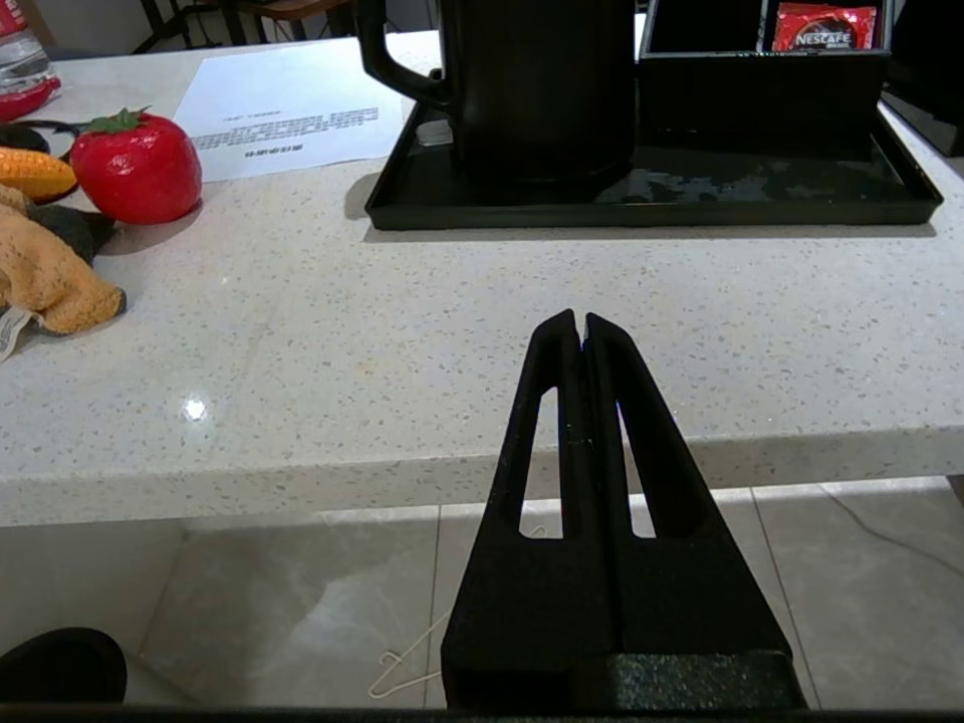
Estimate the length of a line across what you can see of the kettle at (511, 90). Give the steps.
Real span ≈ 16.1 cm
Edges: (397, 90), (634, 90)
Span in pixels = 634 - 397 = 237 px
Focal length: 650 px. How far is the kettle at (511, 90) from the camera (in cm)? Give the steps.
Depth = focal length × real span / span in pixels = 650 × 16.1 / 237 = 44.2 cm
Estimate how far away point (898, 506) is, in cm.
117.5
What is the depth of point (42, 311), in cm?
36.7
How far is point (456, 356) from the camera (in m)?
0.34
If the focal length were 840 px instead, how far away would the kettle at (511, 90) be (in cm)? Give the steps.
Depth = focal length × real span / span in pixels = 840 × 16.1 / 237 = 57.1 cm
